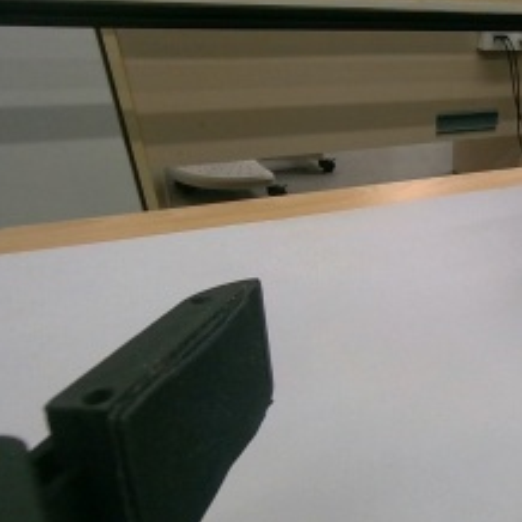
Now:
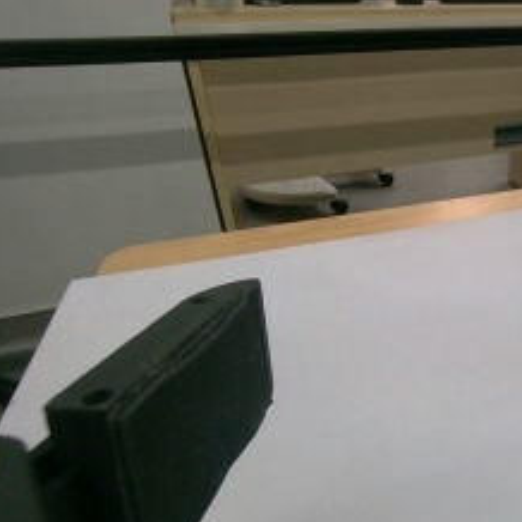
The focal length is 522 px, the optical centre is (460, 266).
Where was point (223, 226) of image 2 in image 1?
[145, 208]
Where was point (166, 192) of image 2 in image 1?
[80, 172]
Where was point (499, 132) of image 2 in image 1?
[441, 120]
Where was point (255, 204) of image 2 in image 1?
[184, 188]
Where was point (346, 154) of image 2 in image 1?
[281, 137]
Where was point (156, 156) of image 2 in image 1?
[68, 132]
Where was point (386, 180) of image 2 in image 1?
[327, 166]
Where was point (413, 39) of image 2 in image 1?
[349, 19]
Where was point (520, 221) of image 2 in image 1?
[442, 208]
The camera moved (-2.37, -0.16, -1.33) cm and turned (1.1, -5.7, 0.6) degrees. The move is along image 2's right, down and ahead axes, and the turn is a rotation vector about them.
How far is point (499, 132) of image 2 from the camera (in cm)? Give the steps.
Same point in image 1: (441, 120)
Lens distortion: small
Without the rotation = (441, 120) rotated by (-1.1, 5.7, -0.6) degrees = (491, 131)
Parallax in x = 491 − 499 = -8 px, too small to triangulate
Depth ≈ 158.6 cm
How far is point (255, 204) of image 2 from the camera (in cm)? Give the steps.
Same point in image 1: (184, 188)
Lens distortion: small
Without the rotation = (184, 188) rotated by (-1.1, 5.7, -0.6) degrees = (247, 204)
Parallax in x = 247 − 255 = -8 px, too small to triangulate
Depth ≈ 196.4 cm
